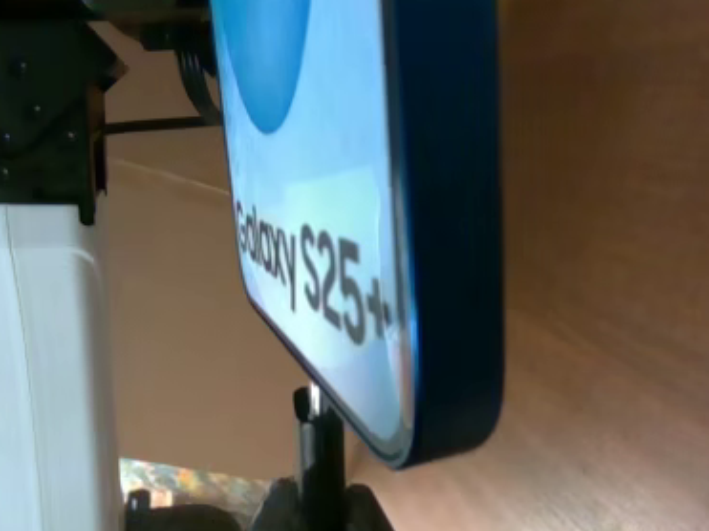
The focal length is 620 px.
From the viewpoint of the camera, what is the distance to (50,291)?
239mm

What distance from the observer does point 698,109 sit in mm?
507

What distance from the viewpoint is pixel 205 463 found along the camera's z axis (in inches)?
39.13

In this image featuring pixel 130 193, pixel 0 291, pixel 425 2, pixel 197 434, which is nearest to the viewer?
pixel 425 2

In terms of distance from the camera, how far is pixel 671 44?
555mm

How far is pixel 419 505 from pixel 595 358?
1.043 ft

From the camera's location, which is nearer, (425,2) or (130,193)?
(425,2)

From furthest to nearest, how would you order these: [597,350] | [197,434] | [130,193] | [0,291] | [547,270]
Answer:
[197,434] → [130,193] → [547,270] → [597,350] → [0,291]

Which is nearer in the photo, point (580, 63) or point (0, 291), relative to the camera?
point (0, 291)

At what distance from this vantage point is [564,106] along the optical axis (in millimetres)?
680

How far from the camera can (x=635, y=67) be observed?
0.589m

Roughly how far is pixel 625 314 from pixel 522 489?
0.635ft

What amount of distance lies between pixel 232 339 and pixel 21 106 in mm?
798

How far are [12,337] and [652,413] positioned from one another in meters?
0.437

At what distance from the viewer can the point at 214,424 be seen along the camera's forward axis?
98.9 cm

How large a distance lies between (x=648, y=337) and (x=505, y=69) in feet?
1.482

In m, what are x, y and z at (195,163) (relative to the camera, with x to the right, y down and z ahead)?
(-0.243, -0.156, 0.947)

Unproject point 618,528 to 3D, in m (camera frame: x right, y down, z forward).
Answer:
(0.201, 0.201, 0.471)

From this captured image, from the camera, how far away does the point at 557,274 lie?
617 mm

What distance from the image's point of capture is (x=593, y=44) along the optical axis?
658mm

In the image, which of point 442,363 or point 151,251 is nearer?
point 442,363

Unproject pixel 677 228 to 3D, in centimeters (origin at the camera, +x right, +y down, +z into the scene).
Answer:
(25.4, -2.9, 49.6)

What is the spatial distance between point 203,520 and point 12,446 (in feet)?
0.380
